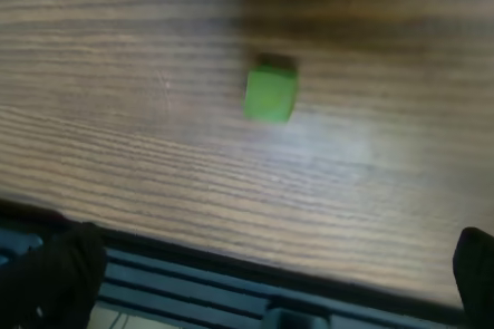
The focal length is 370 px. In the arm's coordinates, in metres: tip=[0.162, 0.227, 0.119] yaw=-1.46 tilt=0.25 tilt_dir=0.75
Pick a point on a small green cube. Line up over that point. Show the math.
Small green cube: pixel (270, 95)
Spot straight below the gripper: (314, 119)
Offset right in the picture ≈ -0.023 m
Offset up in the picture ≈ 0.020 m
Picture right, in the arm's axes = (cos(yaw), sin(yaw)) = (cos(-1.46), sin(-1.46)) = (0.111, -0.994)
Picture up, in the arm's axes = (-sin(yaw), cos(yaw)) = (0.994, 0.111)
Move = offset right * picture right + offset up * picture up = -0.023 * (0.111, -0.994) + 0.020 * (0.994, 0.111) = (0.017, 0.025) m
Goal = tip + move = (0.162, 0.227) + (0.017, 0.025) = (0.179, 0.252) m
Distance to move = sqrt(0.017^2 + 0.025^2) = 0.030 m
Lined up before moving (within 0.02 m)? 0.030 >= 0.02, so no
